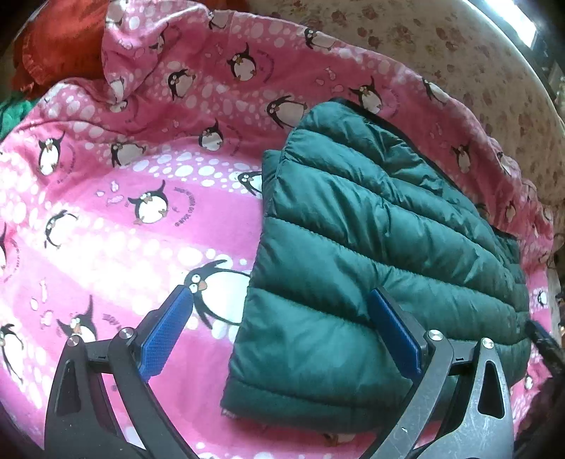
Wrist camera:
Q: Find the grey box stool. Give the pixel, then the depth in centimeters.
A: Not in the image
Q: Looking at this photo, what's the depth of pixel (259, 65)?
A: 23.3 centimetres
Q: What's the as-the-crow-flies distance from the pink penguin blanket at (117, 219) to pixel (309, 237)?
A: 17.6 centimetres
